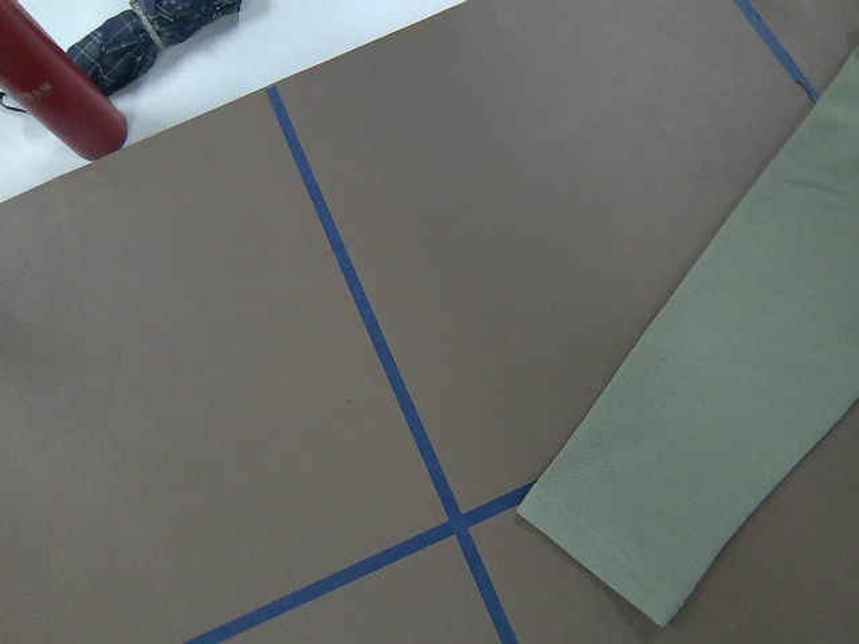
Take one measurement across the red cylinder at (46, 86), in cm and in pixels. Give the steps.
Real size ≈ 6.2 cm
Edges: (24, 108), (73, 62)
Apparent size = √((73 − 24)² + (108 − 62)²) = 67 px
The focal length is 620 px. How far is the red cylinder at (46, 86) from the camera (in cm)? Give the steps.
Distance = focal length × real size / apparent size = 620 × 6.2 / 67 = 57.4 cm
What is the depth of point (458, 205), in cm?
50.3
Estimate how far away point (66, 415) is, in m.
0.48
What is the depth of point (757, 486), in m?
0.43
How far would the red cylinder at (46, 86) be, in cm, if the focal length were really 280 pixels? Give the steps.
Distance = focal length × real size / apparent size = 280 × 6.2 / 67 = 25.9 cm
